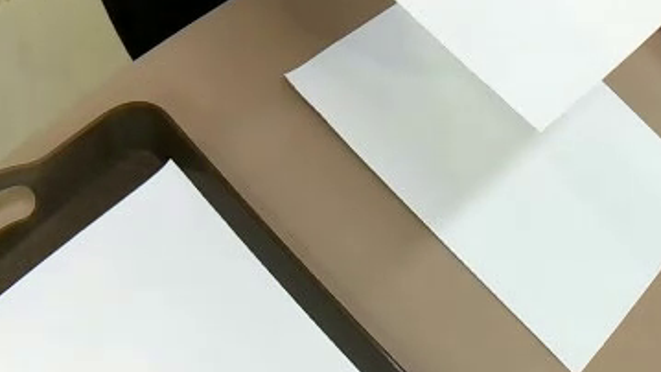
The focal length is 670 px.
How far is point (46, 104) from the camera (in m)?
1.30
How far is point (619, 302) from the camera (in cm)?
46.9
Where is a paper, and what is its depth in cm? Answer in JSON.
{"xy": [568, 214], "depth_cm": 48.6}
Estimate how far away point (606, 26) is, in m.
0.33
